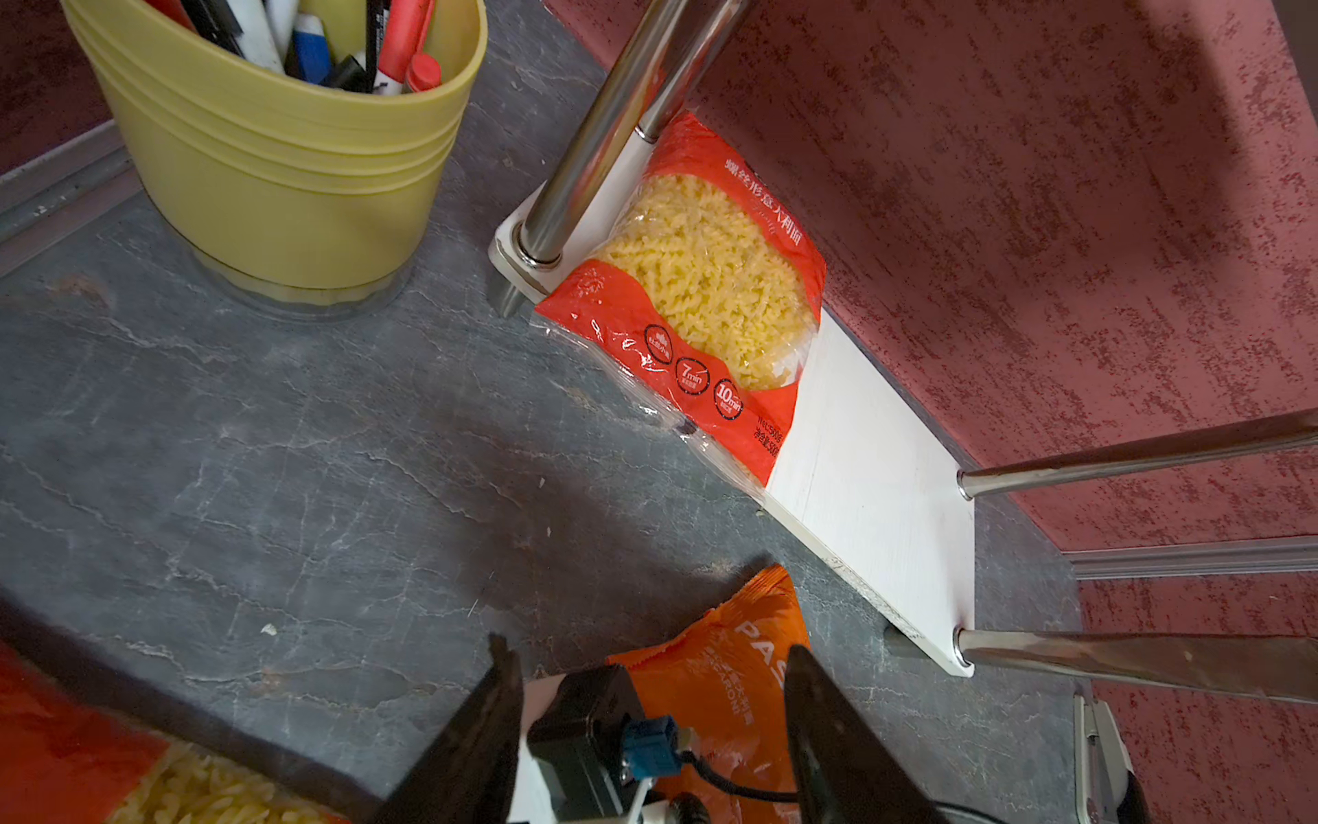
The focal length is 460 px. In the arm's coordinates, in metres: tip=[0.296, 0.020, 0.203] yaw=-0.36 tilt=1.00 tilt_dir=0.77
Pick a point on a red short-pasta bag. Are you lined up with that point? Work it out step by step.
Red short-pasta bag: at (697, 293)
Where the gripper would land if lowered vertically: (442, 643)
Error right in the image ~ 0.093 m
Error up in the image ~ 0.177 m
Image right, in the arm's axes = (cos(yaw), sin(yaw)) = (cos(-0.36), sin(-0.36)) = (0.936, -0.352)
Image up, in the arm's axes = (-sin(yaw), cos(yaw)) = (0.352, 0.936)
Move = error right * image right + error up * image up = 0.093 * (0.936, -0.352) + 0.177 * (0.352, 0.936) = (0.149, 0.133) m
Target = tip + move = (0.296, 0.020) + (0.149, 0.133) = (0.445, 0.153) m
Length of the move = sqrt(0.149**2 + 0.133**2) = 0.200 m
Lined up (within 0.02 m)? 0.200 >= 0.02, so no
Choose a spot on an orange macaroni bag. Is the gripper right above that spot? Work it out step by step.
Orange macaroni bag: at (707, 679)
Where the gripper would land if lowered vertically: (442, 643)
Error right in the image ~ 0.135 m
Error up in the image ~ -0.020 m
Image right, in the arm's axes = (cos(yaw), sin(yaw)) = (cos(-0.36), sin(-0.36)) = (0.936, -0.352)
Image up, in the arm's axes = (-sin(yaw), cos(yaw)) = (0.352, 0.936)
Move = error right * image right + error up * image up = 0.135 * (0.936, -0.352) + (-0.020) * (0.352, 0.936) = (0.119, -0.066) m
Target = tip + move = (0.296, 0.020) + (0.119, -0.066) = (0.415, -0.046) m
Length of the move = sqrt(0.119**2 + (-0.066)**2) = 0.136 m
Lined up (within 0.02 m)? 0.136 >= 0.02, so no
